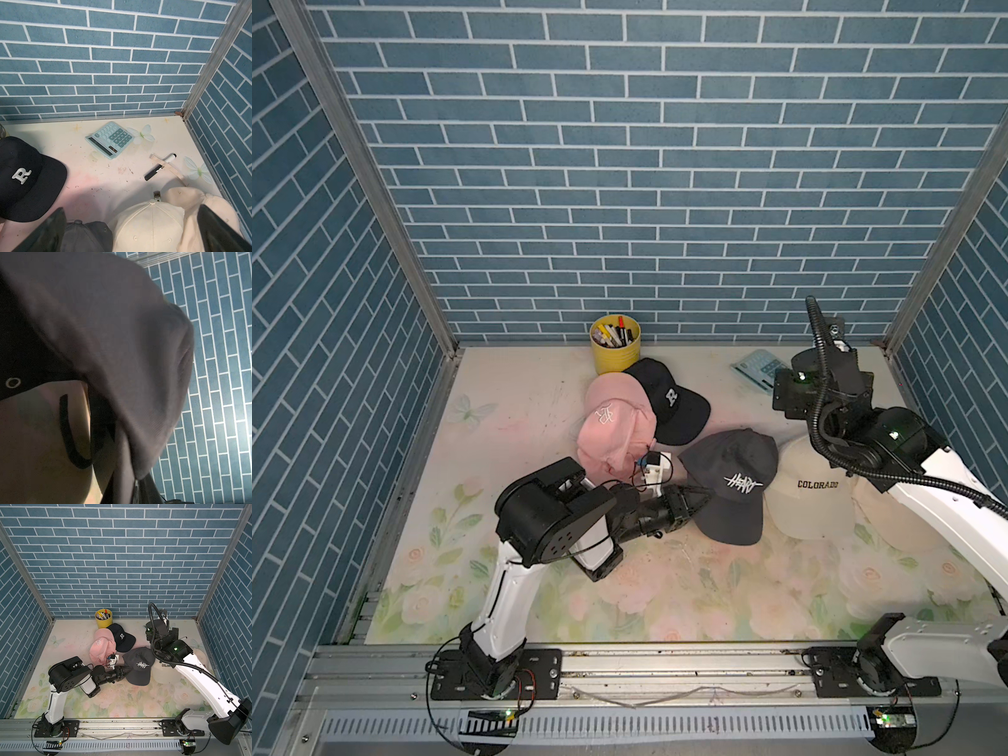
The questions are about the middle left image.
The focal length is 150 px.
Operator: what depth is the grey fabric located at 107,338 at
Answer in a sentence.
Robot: The estimated depth of the grey fabric located at 107,338 from the camera is 0.069m.
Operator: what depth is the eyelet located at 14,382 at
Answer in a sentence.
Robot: The estimated depth of the eyelet located at 14,382 from the camera is 0.089m.
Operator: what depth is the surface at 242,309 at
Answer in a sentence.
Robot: The estimated depth of the surface at 242,309 from the camera is 0.570m.
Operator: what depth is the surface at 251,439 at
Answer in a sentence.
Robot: The estimated depth of the surface at 251,439 from the camera is 0.576m.
